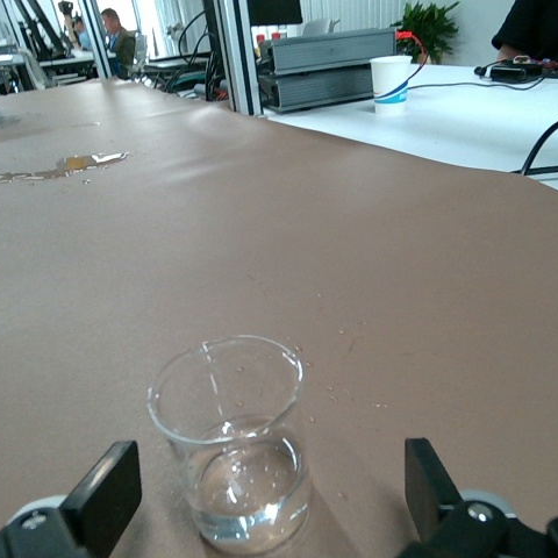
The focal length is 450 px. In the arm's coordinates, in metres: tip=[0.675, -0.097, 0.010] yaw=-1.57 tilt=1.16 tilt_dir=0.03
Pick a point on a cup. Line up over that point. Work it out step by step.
Cup: pixel (224, 398)
Where the gripper would land: (279, 475)
Gap right in the picture ≈ -0.028 m
Gap up in the picture ≈ 0.047 m
Picture right, in the arm's axes = (cos(yaw), sin(yaw)) = (cos(-1.57), sin(-1.57)) = (0.001, -1.000)
Picture up, in the arm's axes = (-sin(yaw), cos(yaw)) = (1.000, 0.001)
Move = gap right * picture right + gap up * picture up = -0.028 * (0.001, -1.000) + 0.047 * (1.000, 0.001) = (0.047, 0.028) m
New position = tip + move = (0.675, -0.097) + (0.047, 0.028) = (0.722, -0.069) m
Distance to move = sqrt(0.047^2 + 0.028^2) = 0.055 m
Lined up before the move (within 0.02 m)? 0.055 >= 0.02, so no
